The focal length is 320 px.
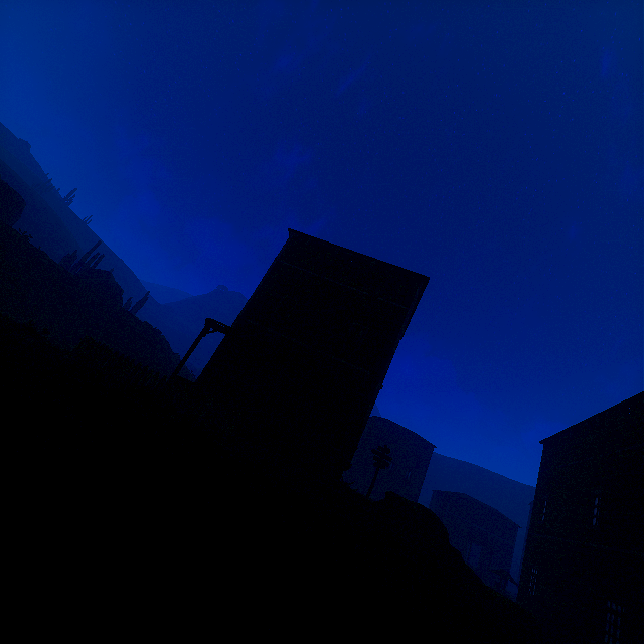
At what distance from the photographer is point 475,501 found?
40.1 meters

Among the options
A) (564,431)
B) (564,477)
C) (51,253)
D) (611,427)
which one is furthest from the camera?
(51,253)

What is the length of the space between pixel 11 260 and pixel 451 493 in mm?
47964

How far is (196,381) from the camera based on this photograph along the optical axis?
1539 cm

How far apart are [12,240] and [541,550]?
3929 cm

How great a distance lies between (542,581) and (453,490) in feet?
232

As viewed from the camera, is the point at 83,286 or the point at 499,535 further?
the point at 499,535

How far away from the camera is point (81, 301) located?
26969 millimetres

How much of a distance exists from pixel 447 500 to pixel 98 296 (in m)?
45.0

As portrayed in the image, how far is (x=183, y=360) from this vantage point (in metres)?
13.9

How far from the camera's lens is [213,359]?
52.1 feet

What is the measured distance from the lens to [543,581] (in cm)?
1702

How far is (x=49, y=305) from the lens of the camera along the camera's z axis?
2348 centimetres

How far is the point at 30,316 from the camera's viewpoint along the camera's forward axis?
21.2 metres

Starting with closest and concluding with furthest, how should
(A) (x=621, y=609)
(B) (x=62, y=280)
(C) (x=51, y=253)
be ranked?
(A) (x=621, y=609) < (B) (x=62, y=280) < (C) (x=51, y=253)

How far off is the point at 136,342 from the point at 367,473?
95.0 feet

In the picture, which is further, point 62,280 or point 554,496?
point 62,280

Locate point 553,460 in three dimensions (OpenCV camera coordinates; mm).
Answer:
(14845, 8856, 20609)

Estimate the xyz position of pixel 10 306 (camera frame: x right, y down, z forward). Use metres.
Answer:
(-19.33, -0.97, 19.98)

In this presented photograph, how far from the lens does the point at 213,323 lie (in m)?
14.4

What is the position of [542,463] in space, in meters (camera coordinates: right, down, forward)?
(15.24, 9.76, 22.22)

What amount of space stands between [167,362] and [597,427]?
3309 cm

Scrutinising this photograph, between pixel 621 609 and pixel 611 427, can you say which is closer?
pixel 621 609
